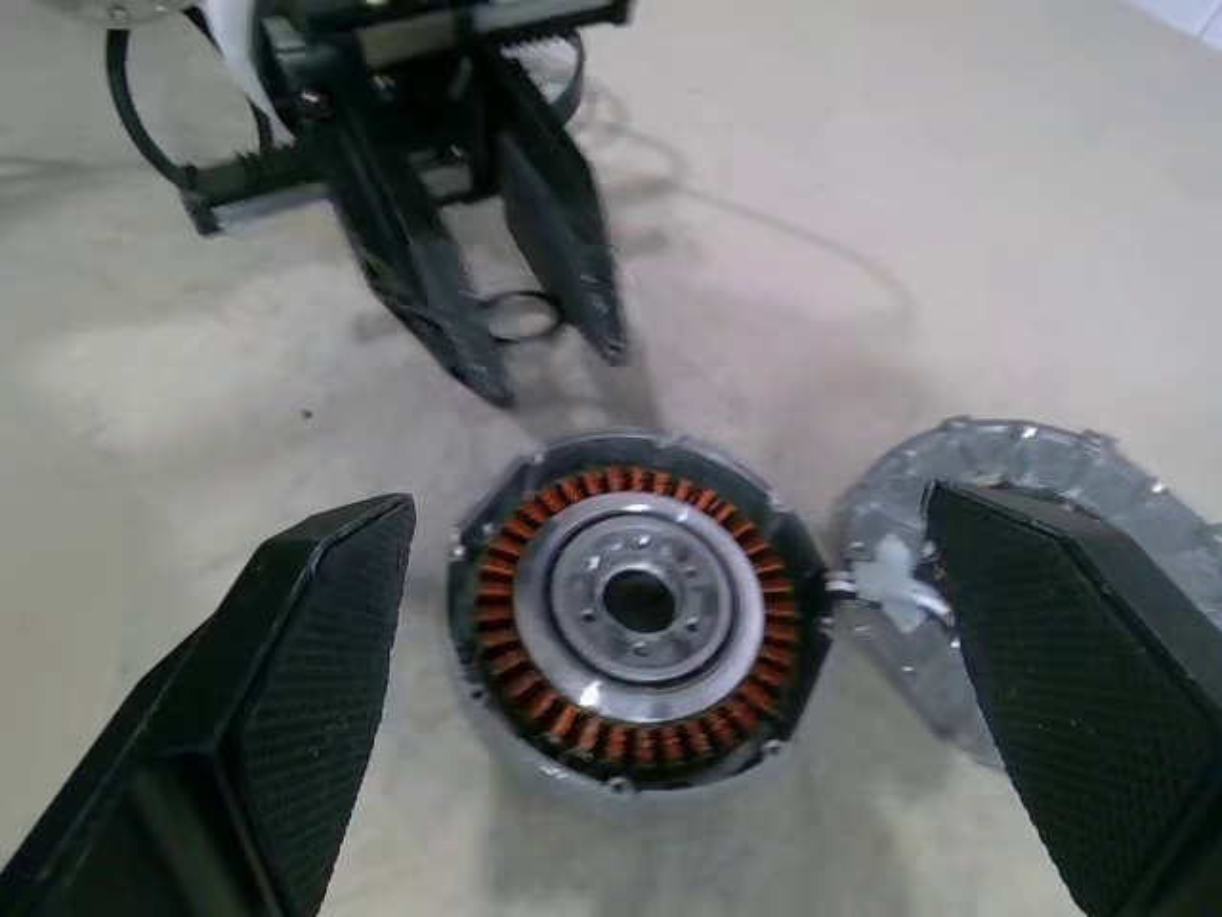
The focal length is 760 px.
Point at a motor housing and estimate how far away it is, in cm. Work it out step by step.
Position in the image: (499, 616)
Endpoints: (450, 624), (827, 600)
Span in the image = √((827 − 450)² + (624 − 600)²) = 378 px
True span ≈ 9.1 cm
Distance from the camera = focal length × true span ÷ span in the image = 760 × 9.1 ÷ 378 = 18.3 cm
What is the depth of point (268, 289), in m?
0.245
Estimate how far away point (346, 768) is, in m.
0.079
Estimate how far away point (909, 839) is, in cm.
17.0
